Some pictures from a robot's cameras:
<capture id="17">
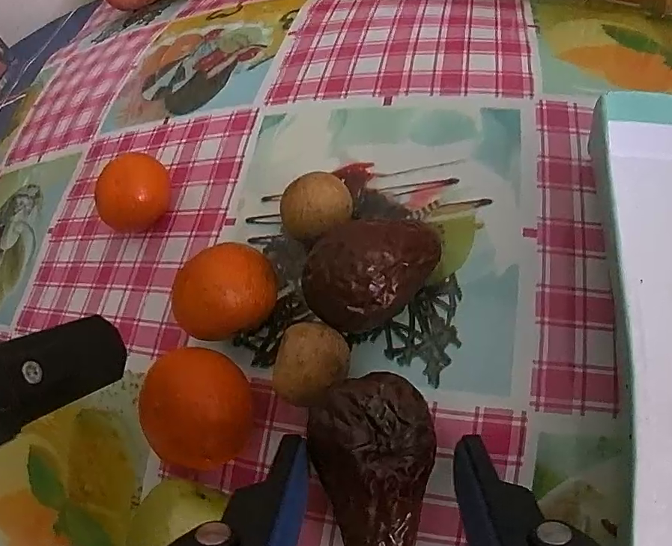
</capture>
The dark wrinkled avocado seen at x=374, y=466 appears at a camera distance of ten centimetres.
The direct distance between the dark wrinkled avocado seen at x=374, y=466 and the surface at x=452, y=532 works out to four centimetres.
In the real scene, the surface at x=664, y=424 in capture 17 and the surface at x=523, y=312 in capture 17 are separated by six centimetres, point to point.
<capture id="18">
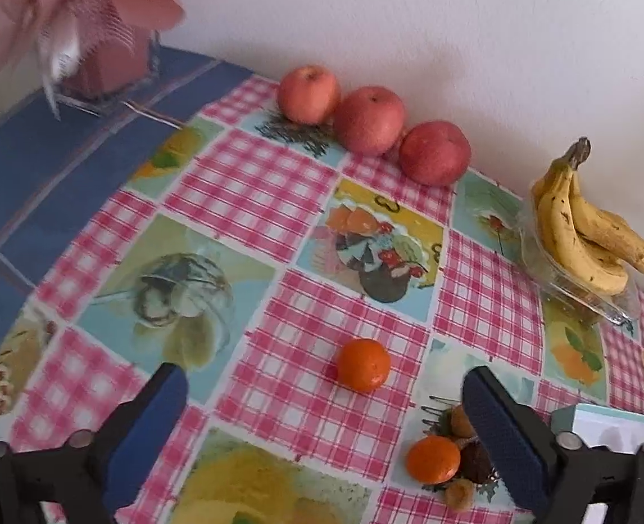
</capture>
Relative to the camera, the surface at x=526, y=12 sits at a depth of twenty-five centimetres.
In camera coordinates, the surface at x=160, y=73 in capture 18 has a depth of thirty-eight centimetres.
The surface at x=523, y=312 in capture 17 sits fourteen centimetres from the camera.
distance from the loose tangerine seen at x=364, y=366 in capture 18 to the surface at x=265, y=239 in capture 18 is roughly thirteen centimetres
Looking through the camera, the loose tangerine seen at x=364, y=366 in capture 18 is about twenty-one centimetres away.
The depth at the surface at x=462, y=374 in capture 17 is thirteen centimetres.
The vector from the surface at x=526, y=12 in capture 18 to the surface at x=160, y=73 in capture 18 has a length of forty-five centimetres.
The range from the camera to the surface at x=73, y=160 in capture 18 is twenty-seven centimetres.
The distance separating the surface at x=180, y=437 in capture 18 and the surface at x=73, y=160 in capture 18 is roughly twenty-eight centimetres.
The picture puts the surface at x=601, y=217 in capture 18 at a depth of twenty-seven centimetres.
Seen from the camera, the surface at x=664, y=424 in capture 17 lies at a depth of ten centimetres.
